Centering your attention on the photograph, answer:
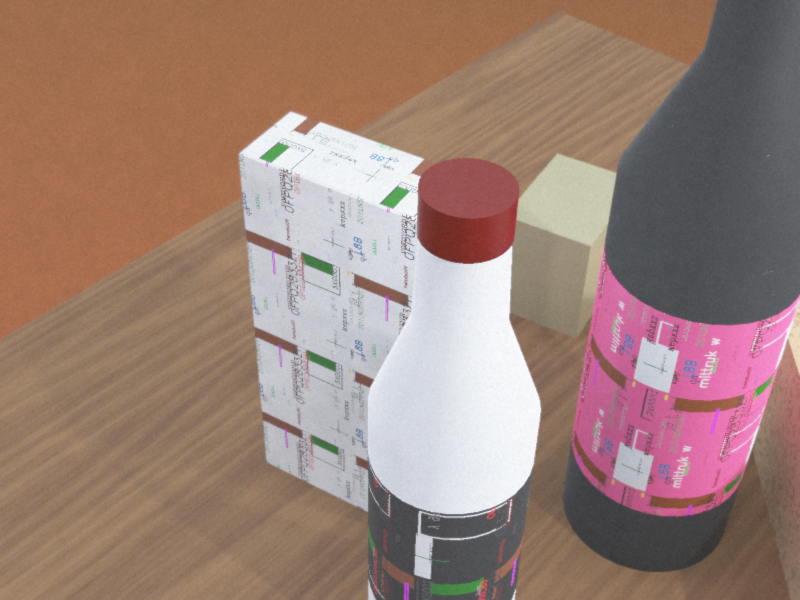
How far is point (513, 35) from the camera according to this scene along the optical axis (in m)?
2.667

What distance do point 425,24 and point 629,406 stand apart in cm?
232.8

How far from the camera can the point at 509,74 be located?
2.752ft

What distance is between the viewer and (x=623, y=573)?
20.68 inches

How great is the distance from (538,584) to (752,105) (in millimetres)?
237

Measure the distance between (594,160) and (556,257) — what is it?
172 mm

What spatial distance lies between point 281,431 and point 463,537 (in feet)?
0.508

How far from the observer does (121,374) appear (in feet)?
2.007

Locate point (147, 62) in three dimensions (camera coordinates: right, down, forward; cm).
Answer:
(-54.5, -51.2, 255.4)

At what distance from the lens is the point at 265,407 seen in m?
0.541

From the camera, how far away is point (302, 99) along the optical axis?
2.454m

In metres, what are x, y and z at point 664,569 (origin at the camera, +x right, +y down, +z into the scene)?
(0.117, 0.119, 0.525)

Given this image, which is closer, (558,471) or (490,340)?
(490,340)

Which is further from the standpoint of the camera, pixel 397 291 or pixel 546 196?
pixel 546 196

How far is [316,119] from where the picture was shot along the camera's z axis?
239.9cm

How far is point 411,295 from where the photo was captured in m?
0.445

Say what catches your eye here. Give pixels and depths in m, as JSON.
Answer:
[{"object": "block", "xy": [560, 244], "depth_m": 0.604}]

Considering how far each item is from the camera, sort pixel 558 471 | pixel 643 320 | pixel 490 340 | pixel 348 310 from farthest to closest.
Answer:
1. pixel 558 471
2. pixel 348 310
3. pixel 643 320
4. pixel 490 340
